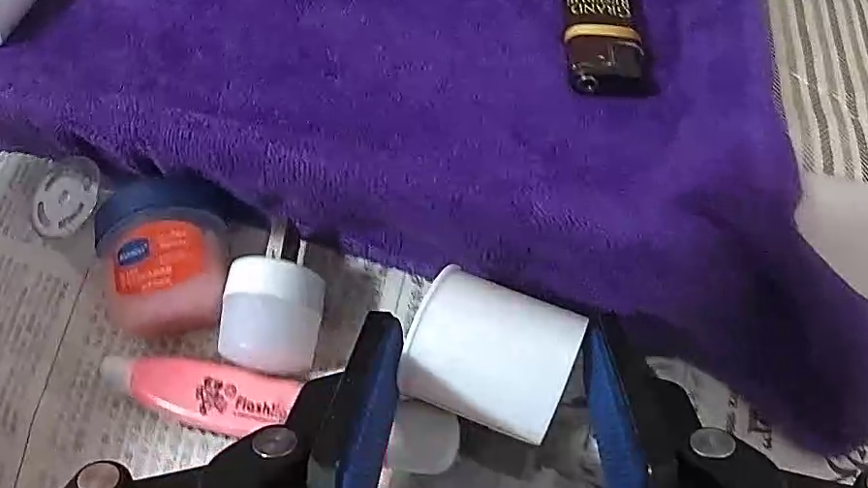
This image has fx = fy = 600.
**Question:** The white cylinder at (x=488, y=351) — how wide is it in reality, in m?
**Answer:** About 0.032 m.

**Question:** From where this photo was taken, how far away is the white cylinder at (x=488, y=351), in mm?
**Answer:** About 111 mm.

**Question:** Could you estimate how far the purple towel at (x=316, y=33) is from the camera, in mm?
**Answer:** About 179 mm.

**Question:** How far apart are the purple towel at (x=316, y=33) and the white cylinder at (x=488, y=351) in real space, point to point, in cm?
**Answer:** About 11.8 cm.

